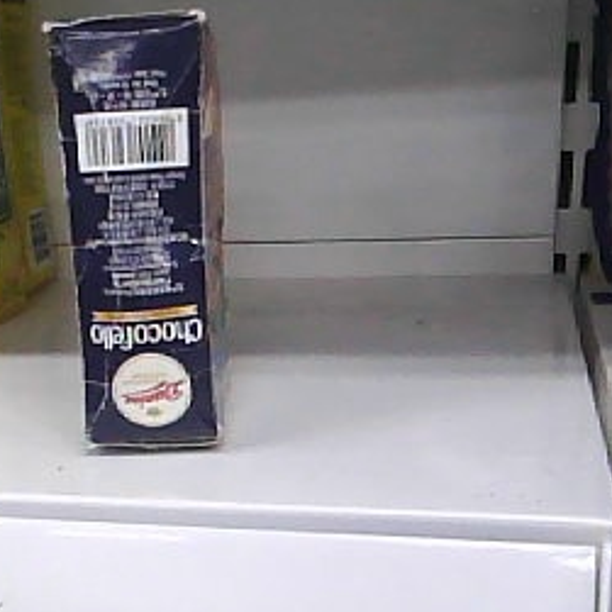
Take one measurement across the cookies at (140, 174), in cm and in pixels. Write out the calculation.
Physical size ≈ 12.2 cm
Edges: (129, 14), (160, 450)
Size in pixels = √((160 − 129)² + (450 − 14)²) = 437 px
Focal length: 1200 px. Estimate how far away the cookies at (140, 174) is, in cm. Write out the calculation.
Distance from the camera = focal length × physical size / size in pixels = 1200 × 12.2 / 437 = 33.5 cm
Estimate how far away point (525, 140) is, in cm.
58.7
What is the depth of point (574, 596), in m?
0.288
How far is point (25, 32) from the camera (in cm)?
60.0
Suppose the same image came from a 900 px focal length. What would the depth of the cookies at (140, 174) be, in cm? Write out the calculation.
Distance from the camera = focal length × physical size / size in pixels = 900 × 12.2 / 437 = 25.1 cm
